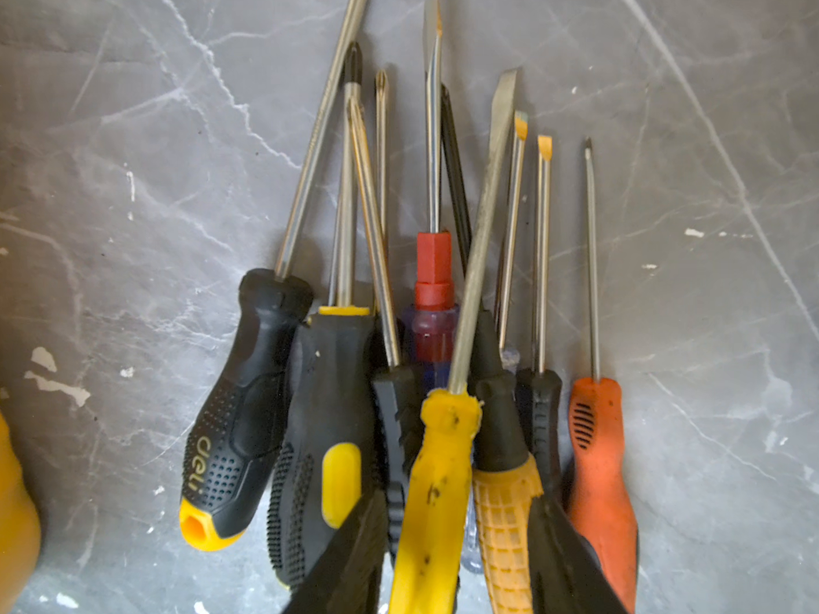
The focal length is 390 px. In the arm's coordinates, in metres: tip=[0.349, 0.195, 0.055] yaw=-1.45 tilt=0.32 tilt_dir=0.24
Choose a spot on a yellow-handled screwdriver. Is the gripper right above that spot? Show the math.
Yellow-handled screwdriver: pixel (438, 473)
Spot straight below the gripper: (446, 516)
Offset right in the picture ≈ -0.002 m
Offset up in the picture ≈ 0.009 m
Picture right, in the arm's axes = (cos(yaw), sin(yaw)) = (cos(-1.45), sin(-1.45)) = (0.121, -0.993)
Picture up, in the arm's axes = (-sin(yaw), cos(yaw)) = (0.993, 0.121)
Move = offset right × picture right + offset up × picture up = -0.002 × (0.121, -0.993) + 0.009 × (0.993, 0.121) = (0.009, 0.003) m
New position = tip + move = (0.349, 0.195) + (0.009, 0.003) = (0.358, 0.198) m
Distance to move = √(0.009² + 0.003²) = 0.009 m
Lined up (within 0.02 m)? 0.009 < 0.02, so yes
